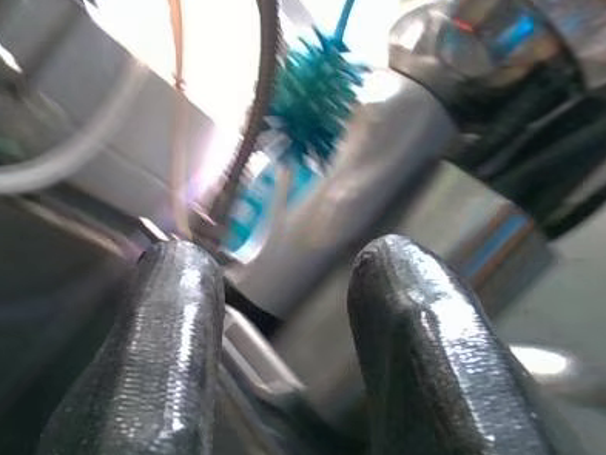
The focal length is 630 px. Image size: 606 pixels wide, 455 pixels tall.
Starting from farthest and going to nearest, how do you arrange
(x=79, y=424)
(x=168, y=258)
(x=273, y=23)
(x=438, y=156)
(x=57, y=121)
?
(x=438, y=156) > (x=57, y=121) > (x=273, y=23) > (x=168, y=258) > (x=79, y=424)

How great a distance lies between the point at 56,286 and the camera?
1.576 ft

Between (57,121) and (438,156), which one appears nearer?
(57,121)

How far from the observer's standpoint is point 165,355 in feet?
0.215

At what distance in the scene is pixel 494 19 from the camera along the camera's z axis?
0.475 metres

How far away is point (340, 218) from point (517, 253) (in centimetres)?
13.6

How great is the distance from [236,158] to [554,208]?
286 millimetres

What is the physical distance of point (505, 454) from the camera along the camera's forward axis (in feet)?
0.191

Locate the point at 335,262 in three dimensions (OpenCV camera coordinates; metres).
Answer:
(0.026, 0.030, 0.525)

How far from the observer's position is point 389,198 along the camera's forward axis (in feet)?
1.708

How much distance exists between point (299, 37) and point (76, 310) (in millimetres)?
289

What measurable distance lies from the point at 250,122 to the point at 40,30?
0.170 meters

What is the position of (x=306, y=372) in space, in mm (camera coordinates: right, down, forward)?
(2, 115, 495)

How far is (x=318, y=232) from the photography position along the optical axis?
0.510 metres

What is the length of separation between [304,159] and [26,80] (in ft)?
0.637

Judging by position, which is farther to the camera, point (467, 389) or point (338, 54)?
point (338, 54)

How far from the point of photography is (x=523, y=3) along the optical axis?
1.524ft

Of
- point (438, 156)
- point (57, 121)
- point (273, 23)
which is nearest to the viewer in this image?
point (273, 23)

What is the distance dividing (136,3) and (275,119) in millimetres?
171

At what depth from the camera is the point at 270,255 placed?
522mm

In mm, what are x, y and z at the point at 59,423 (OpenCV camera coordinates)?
(-25, 20, 61)

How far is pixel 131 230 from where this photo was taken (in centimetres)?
51.7

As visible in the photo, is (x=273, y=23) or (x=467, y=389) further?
(x=273, y=23)
